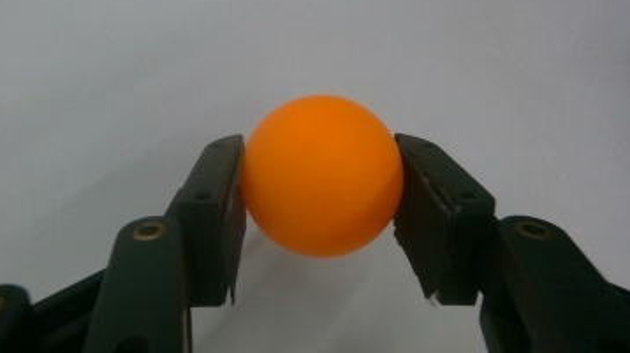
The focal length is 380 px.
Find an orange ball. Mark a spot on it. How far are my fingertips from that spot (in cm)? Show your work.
Where the fingertips would meet: at (314, 167), depth ≈ 11.4 cm
Orange ball: at (321, 178), depth ≈ 6.9 cm
Ahead = object depth - fingertip depth = 6.9 - 11.4 = -4.5 cm
Right of the fingertips ≈ -0.3 cm
Down from the fingertips ≈ -0.1 cm
Distance = sqrt(ahead^2 + right^2 + down^2) = sqrt((-4.5)^2 + (-0.3)^2 + (-0.1)^2) = 4.5 cm
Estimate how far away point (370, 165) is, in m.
0.07
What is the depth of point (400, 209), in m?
0.09
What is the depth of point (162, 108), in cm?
16.0
